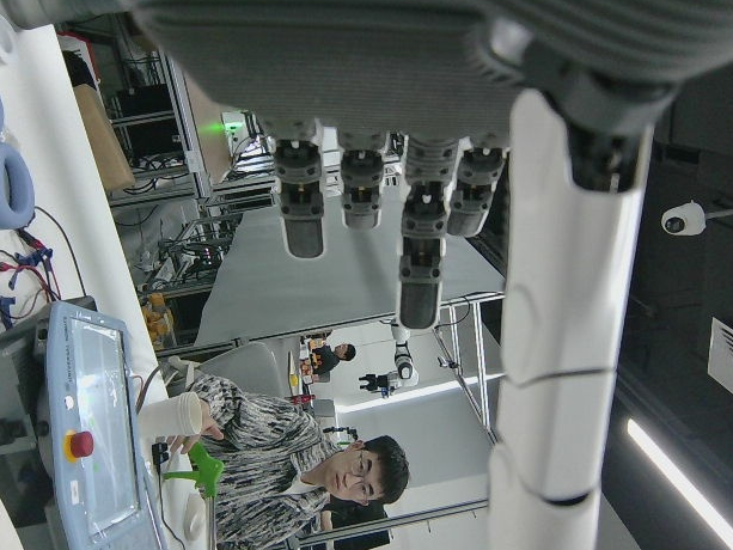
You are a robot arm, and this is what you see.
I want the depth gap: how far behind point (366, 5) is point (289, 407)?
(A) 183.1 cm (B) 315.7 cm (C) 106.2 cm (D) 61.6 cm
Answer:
(A) 183.1 cm
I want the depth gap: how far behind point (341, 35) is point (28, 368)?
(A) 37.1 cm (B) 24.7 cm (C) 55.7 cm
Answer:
(C) 55.7 cm
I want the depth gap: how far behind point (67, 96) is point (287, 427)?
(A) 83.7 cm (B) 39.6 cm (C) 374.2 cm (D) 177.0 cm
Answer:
(A) 83.7 cm
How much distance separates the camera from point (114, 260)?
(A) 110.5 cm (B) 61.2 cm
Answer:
(A) 110.5 cm
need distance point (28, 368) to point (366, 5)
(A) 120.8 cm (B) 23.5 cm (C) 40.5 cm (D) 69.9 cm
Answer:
(D) 69.9 cm
